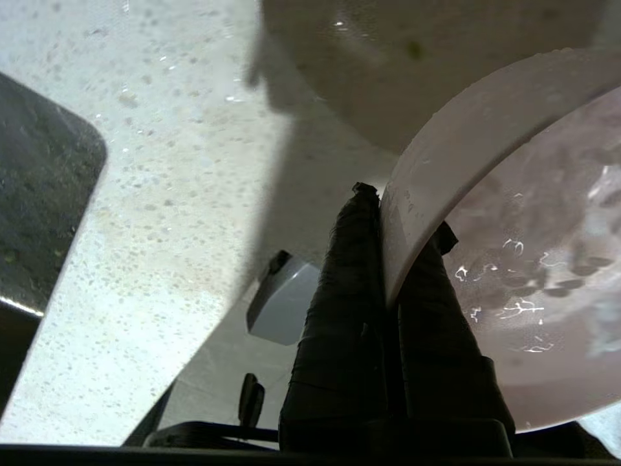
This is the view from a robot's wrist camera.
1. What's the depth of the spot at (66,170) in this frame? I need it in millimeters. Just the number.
213
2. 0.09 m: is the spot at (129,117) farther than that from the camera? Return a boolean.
True
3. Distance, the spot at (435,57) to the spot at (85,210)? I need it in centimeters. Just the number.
18.6
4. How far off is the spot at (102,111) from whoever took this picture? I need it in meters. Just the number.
0.192
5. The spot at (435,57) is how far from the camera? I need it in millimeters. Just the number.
174
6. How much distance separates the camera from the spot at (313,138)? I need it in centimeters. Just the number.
19.8
